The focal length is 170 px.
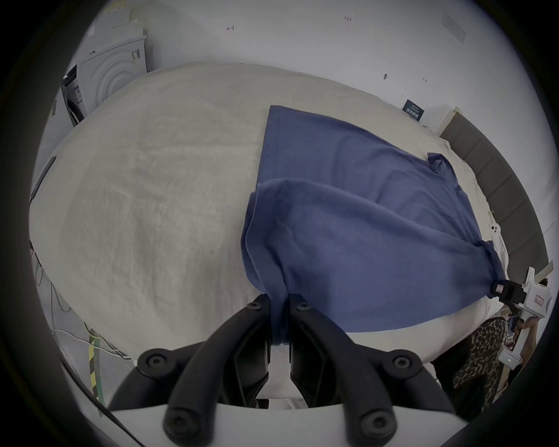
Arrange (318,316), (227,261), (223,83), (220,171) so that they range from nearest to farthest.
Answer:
(318,316), (227,261), (220,171), (223,83)

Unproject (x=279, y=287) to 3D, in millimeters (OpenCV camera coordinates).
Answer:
(0, 47, 115)

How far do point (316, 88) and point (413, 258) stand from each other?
556 millimetres

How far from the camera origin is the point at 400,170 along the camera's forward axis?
24.0cm

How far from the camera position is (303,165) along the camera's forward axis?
0.640 feet

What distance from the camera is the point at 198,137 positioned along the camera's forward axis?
0.196 metres

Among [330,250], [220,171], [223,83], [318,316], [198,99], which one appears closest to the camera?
[318,316]

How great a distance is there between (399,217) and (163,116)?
1.390 ft

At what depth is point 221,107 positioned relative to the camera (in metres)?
0.249

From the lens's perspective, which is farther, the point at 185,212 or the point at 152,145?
the point at 152,145

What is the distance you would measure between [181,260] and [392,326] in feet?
0.695

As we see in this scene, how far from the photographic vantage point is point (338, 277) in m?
0.140

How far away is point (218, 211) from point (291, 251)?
0.250 feet

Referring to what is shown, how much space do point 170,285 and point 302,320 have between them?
10.4 cm

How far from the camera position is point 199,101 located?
10.15 inches

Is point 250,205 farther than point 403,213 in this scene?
No

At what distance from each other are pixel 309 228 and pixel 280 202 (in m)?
0.037

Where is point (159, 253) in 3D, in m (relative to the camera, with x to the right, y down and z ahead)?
(-0.103, 0.025, 0.117)

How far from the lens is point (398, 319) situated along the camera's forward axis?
4.96 inches

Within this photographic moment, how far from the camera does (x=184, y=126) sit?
20.7 cm

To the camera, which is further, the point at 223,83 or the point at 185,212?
the point at 223,83

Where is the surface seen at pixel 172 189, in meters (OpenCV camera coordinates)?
(-0.114, -0.037, 0.149)

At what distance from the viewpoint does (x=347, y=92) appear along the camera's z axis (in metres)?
0.518
